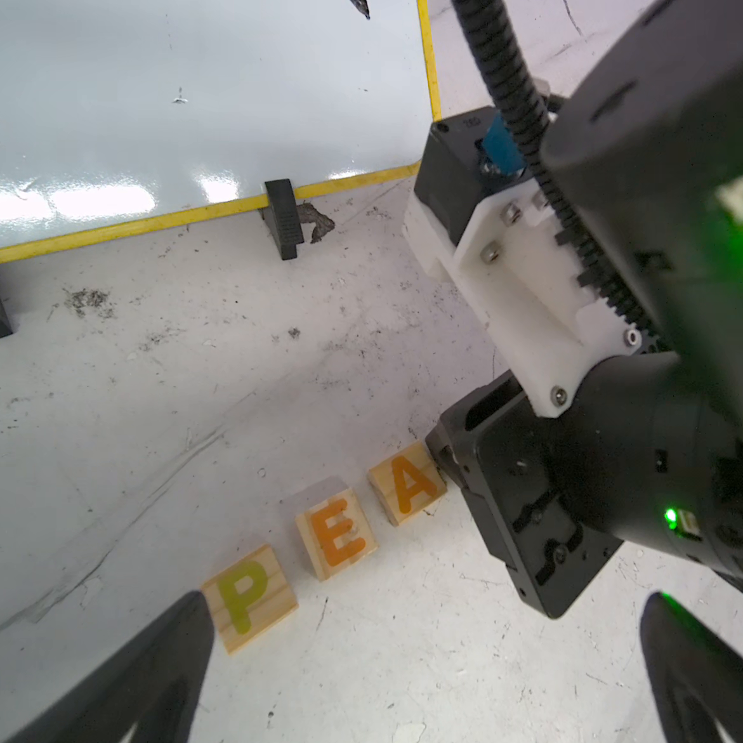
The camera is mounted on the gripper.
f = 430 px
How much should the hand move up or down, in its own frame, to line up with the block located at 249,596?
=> 7.0 cm down
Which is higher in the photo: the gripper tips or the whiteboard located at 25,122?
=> the whiteboard located at 25,122
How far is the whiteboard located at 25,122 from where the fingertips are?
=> around 24.3 cm
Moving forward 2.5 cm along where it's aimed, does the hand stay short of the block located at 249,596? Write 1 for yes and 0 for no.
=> 1
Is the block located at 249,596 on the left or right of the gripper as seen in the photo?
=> left
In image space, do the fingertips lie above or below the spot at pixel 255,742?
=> above
